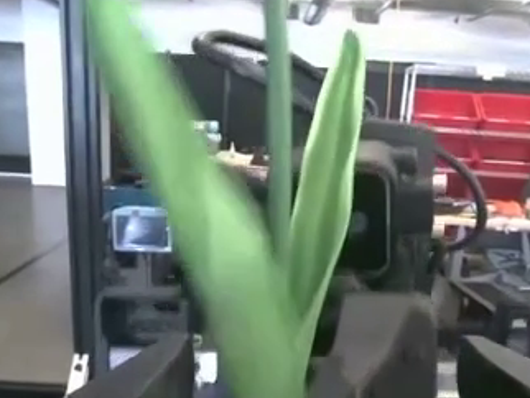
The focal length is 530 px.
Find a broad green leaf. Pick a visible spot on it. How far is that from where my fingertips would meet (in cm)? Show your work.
Where the fingertips would meet: at (327, 351), depth: about 10.9 cm
Broad green leaf: at (234, 272), depth: about 9.6 cm
Forward = object depth - fingertip depth = 9.6 - 10.9 = -1.3 cm
Right of the fingertips: about -1.8 cm
Down from the fingertips: about -1.6 cm
Total distance = sqrt(forward^2 + right^2 + down^2) = sqrt((-1.3)^2 + (-1.8)^2 + (-1.6)^2) = 2.7 cm
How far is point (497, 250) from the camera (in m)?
3.704
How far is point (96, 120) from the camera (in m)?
0.645
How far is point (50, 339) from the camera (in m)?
2.798
